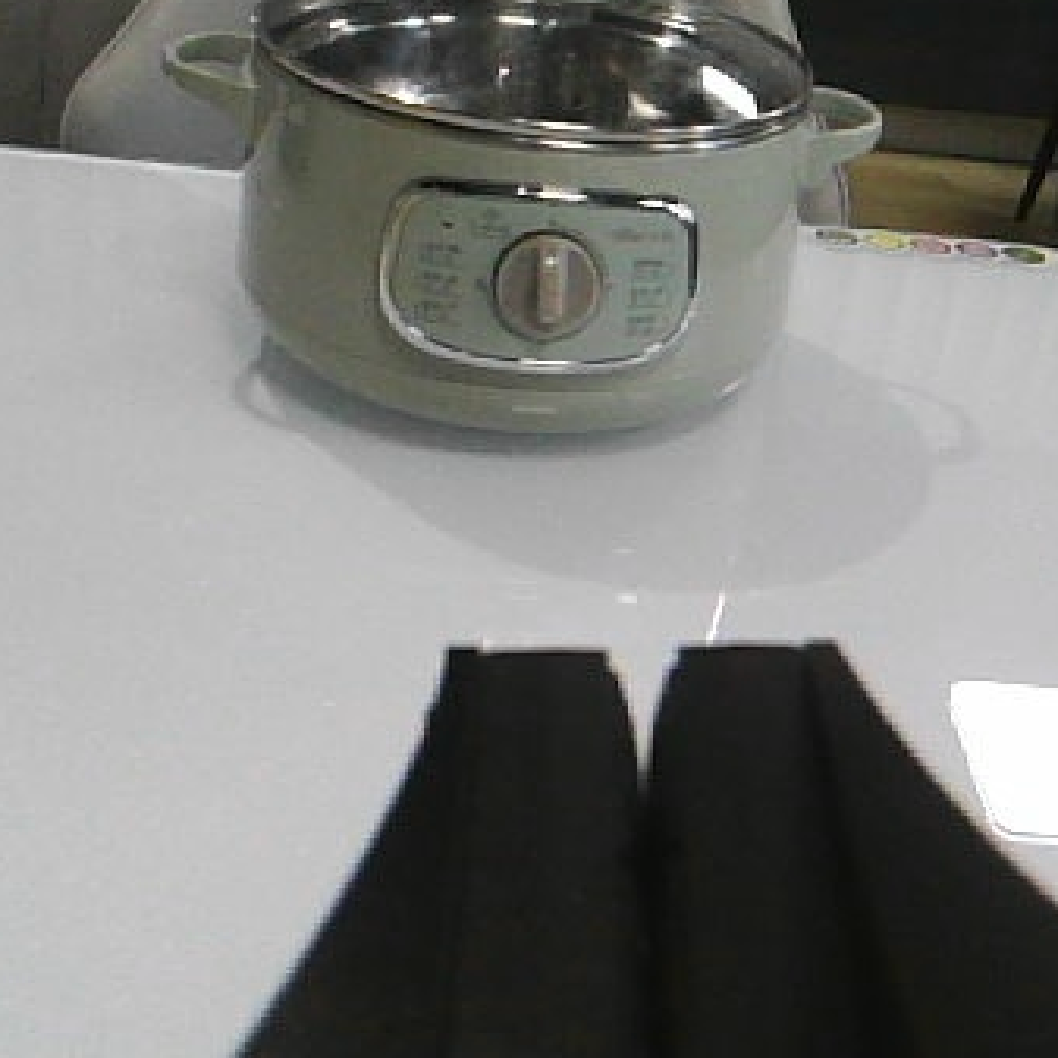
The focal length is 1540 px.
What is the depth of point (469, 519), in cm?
58.5
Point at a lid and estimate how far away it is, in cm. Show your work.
Position in the image: (544, 64)
Opposite edges: (257, 23), (809, 89)
Apparent size = sqrt((809 - 257)^2 + (89 - 23)^2) = 556 px
True size ≈ 22.8 cm
Depth = focal length * true size / apparent size = 1540 * 22.8 / 556 = 63.2 cm
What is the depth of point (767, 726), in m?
0.11
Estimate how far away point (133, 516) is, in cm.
55.9
